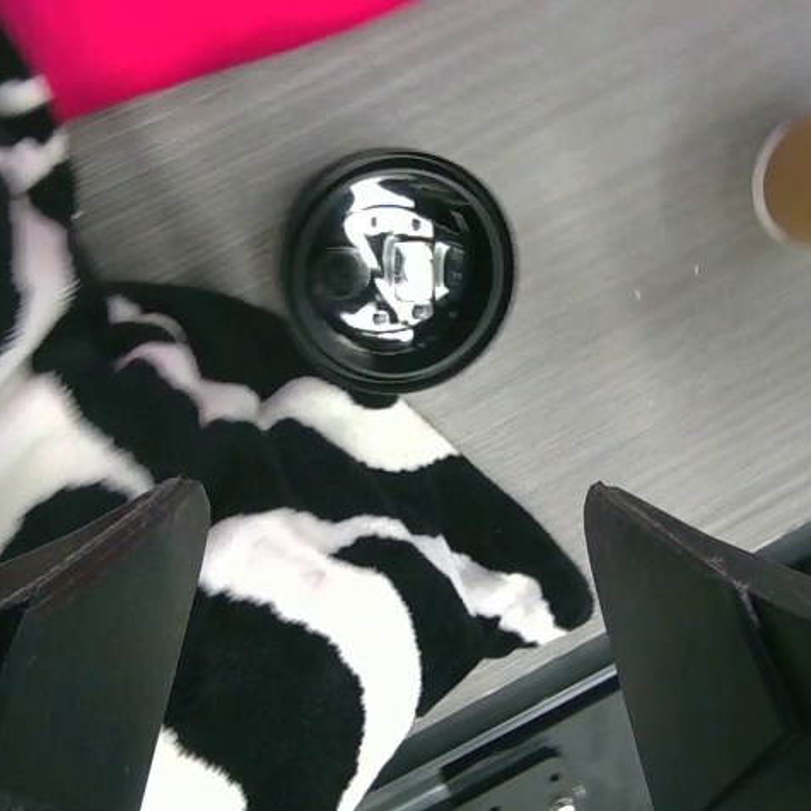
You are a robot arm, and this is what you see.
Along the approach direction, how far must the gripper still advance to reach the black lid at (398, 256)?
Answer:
13.2cm
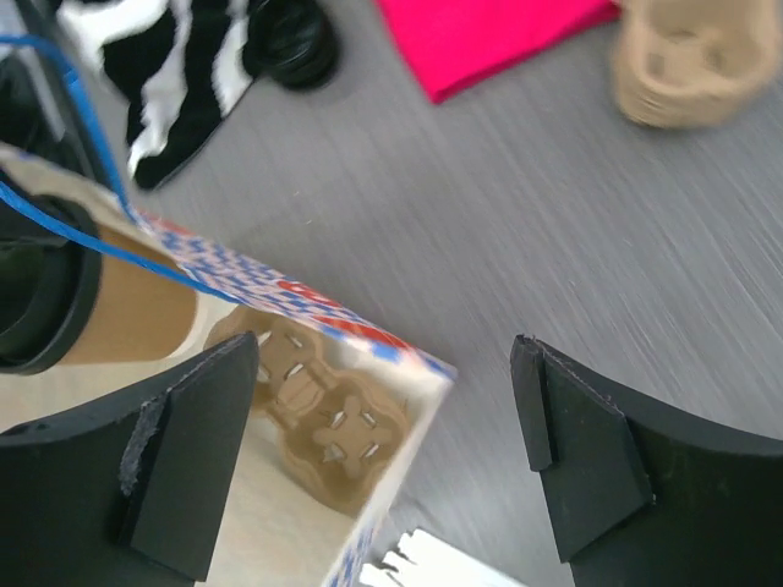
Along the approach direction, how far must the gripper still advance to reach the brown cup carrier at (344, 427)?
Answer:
10.6cm
